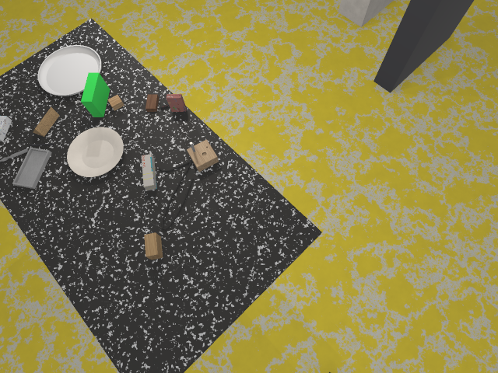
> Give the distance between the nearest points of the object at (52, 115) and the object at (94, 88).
around 12 centimeters
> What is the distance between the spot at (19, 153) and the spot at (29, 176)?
around 10 centimeters
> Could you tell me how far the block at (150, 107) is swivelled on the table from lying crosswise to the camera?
around 89 deg
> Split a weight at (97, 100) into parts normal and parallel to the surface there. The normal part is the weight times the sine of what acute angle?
around 0 deg
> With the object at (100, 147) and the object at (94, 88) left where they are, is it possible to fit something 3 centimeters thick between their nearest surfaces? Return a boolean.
true
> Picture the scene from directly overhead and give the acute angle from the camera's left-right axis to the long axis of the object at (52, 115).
around 68 deg
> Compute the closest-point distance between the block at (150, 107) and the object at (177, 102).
around 5 centimeters
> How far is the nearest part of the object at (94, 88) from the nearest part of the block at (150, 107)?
around 14 centimeters
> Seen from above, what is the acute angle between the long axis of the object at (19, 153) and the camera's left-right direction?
around 25 deg
